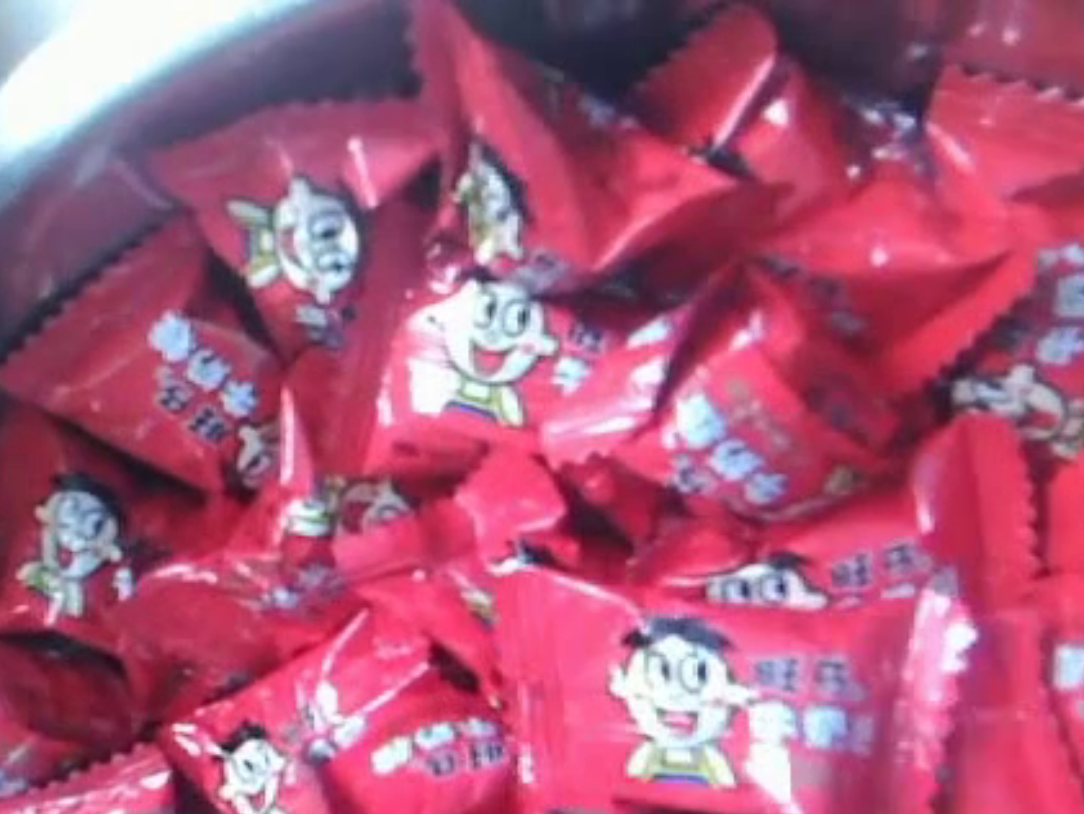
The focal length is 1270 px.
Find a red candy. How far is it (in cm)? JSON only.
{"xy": [148, 359], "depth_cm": 14.0}
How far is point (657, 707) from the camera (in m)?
0.121
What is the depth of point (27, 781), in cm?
15.8
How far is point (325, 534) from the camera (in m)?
0.138
